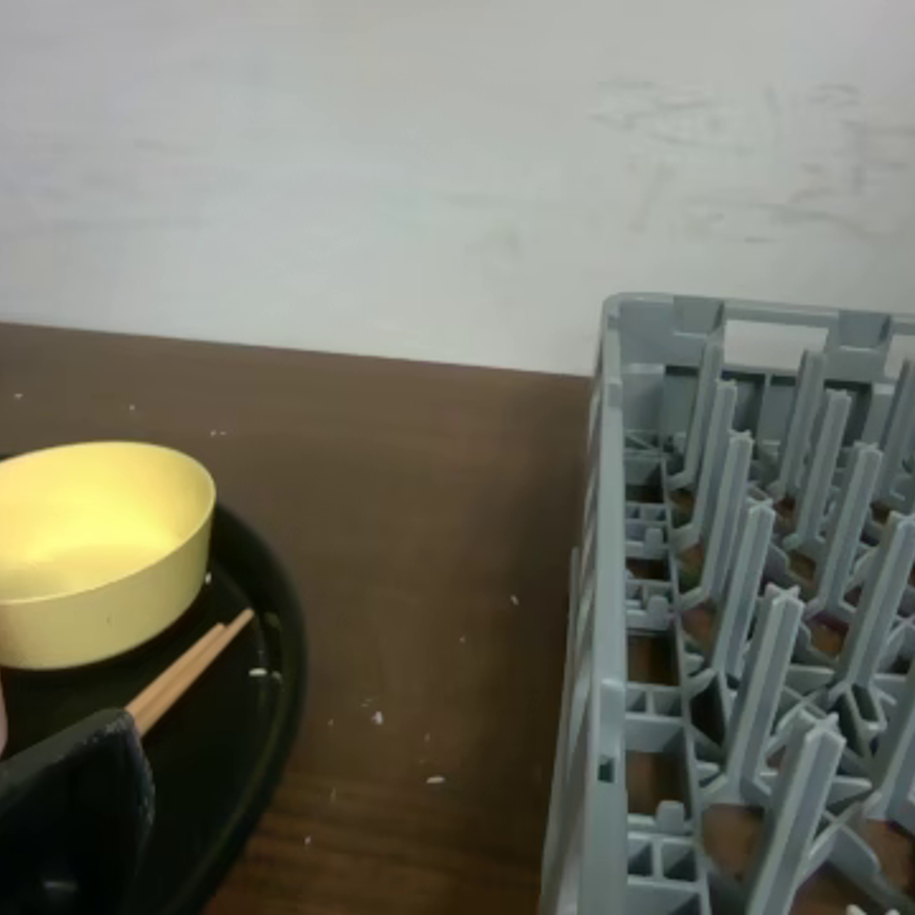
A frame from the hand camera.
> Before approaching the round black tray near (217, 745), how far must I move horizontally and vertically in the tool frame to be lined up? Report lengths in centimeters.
left: 11.7, then down: 15.1
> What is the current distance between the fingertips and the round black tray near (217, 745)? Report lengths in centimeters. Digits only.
24.7
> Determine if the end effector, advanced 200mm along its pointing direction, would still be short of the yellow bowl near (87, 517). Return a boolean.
True
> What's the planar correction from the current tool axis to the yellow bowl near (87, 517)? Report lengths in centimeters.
left: 21.7, then down: 12.0
